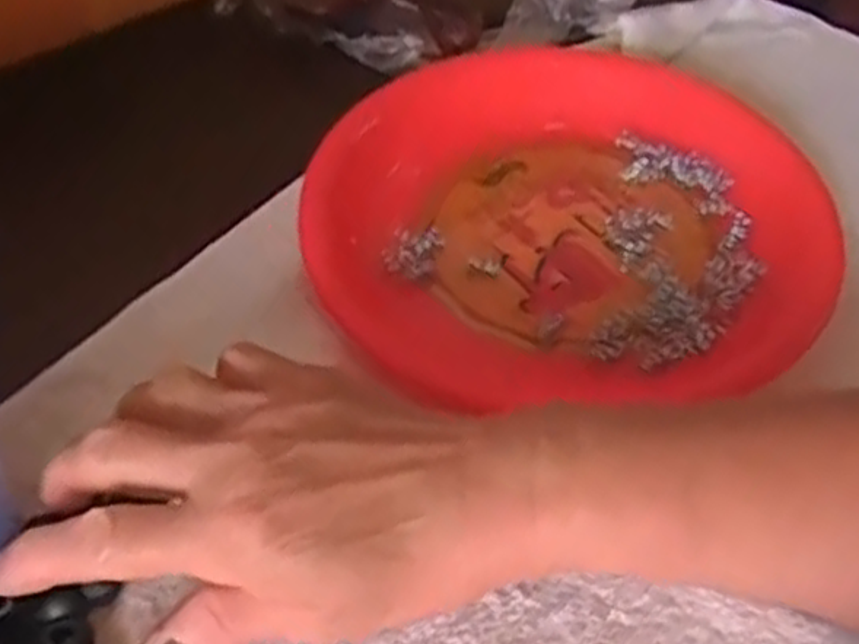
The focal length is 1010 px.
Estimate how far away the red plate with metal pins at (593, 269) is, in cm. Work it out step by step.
Opposite edges: (298, 245), (840, 214)
Real size ≈ 24.2 cm
Size in the image = √((840 - 298)² + (245 - 214)²) = 543 px
Distance from the camera = focal length · real size / size in the image = 1010 · 24.2 / 543 = 45.0 cm
